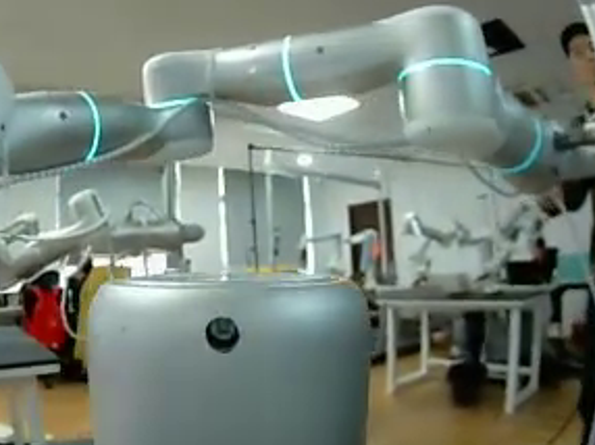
**How much extra distance from the camera does the surface at column 1, row 263 have compared with the surface at column 148, row 127?
[A] 136 centimeters [B] 94 centimeters [C] 65 centimeters**
C

**How far does the surface at column 9, row 171 lie from the point of view of this shot?
[A] 41 centimeters [B] 78 centimeters**
A

**Who's closer to the camera, the surface at column 423, row 206 or the surface at column 273, row 1?
[A] the surface at column 423, row 206 [B] the surface at column 273, row 1**
B

**Please tell me the depth of the surface at column 387, row 227 as seen from the camera.
[A] 2999 centimeters [B] 520 centimeters [C] 932 centimeters [D] 1672 centimeters**
B

